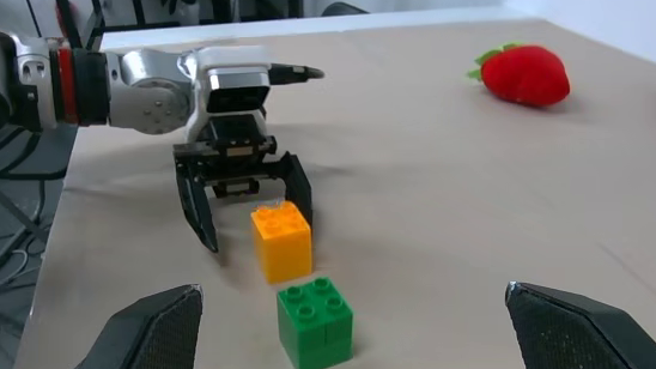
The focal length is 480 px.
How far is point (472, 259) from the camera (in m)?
0.318
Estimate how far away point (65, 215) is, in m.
0.368
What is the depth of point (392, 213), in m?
0.363
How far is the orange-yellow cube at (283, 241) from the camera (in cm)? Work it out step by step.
Actual size ≈ 3.5 cm
Edges: (256, 247), (311, 236)
Size in pixels = √((311 − 256)² + (247 − 236)²) = 56 px
Distance = focal length × actual size / size in pixels = 480 × 3.5 / 56 = 30.0 cm
